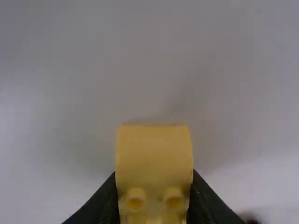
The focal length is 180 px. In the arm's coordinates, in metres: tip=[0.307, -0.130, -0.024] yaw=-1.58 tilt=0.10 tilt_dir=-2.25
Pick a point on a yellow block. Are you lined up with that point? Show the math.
Yellow block: pixel (154, 156)
Where the gripper would land: (154, 179)
Gap right in the image: about 0.000 m
Gap up in the image: about 0.026 m
Image right, in the arm's axes = (cos(yaw), sin(yaw)) = (cos(-1.58), sin(-1.58)) = (-0.009, -1.000)
Image up, in the arm's axes = (-sin(yaw), cos(yaw)) = (1.000, -0.009)
Move = gap right * image right + gap up * image up = 0.000 * (-0.009, -1.000) + 0.026 * (1.000, -0.009) = (0.026, 0.000) m
Target = tip + move = (0.307, -0.130) + (0.026, 0.000) = (0.333, -0.130) m
Distance to move = sqrt(0.026^2 + 0.000^2) = 0.026 m
Lined up (within 0.02 m)? 0.026 >= 0.02, so no
